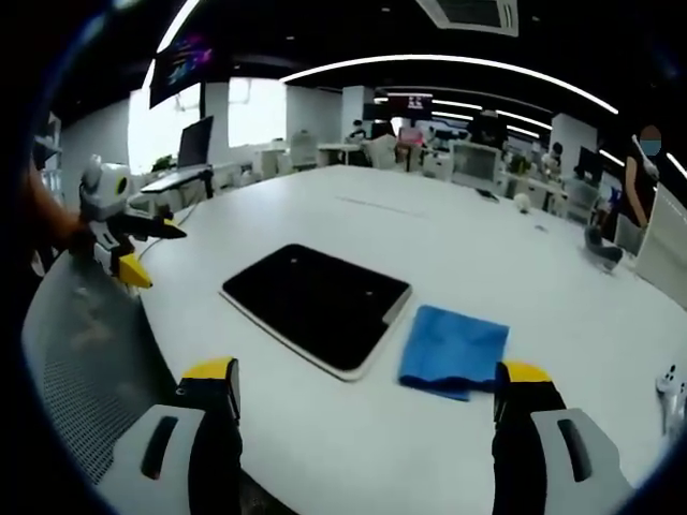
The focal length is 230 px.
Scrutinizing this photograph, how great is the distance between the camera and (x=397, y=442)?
0.133 m

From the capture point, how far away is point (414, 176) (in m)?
1.075

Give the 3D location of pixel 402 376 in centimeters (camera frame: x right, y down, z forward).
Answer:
(3.8, 9.8, 17.7)

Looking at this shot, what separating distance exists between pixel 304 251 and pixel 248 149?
17.529 ft

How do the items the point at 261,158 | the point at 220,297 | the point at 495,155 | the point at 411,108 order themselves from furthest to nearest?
the point at 261,158 → the point at 411,108 → the point at 495,155 → the point at 220,297

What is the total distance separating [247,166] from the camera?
14.704 feet

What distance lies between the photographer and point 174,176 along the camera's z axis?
0.722m

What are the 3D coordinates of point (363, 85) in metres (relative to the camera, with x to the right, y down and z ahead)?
(0.147, -5.042, 4.987)

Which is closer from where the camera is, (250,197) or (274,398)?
(274,398)

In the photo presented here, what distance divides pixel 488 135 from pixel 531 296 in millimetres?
2219

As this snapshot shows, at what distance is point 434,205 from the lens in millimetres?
645

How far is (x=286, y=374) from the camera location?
185 millimetres

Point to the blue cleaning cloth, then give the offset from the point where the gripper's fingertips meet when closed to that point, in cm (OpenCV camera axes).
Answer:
[454, 348], offset (8.1, 2.6, 6.5)

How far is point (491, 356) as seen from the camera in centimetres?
18.3

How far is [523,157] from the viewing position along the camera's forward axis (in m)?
2.260

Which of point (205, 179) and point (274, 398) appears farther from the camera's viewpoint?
point (205, 179)

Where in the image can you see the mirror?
[317,304]

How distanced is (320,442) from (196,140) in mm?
1140

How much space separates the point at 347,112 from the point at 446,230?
6.557 metres

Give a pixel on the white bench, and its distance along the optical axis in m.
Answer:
[354,441], 0.135 m
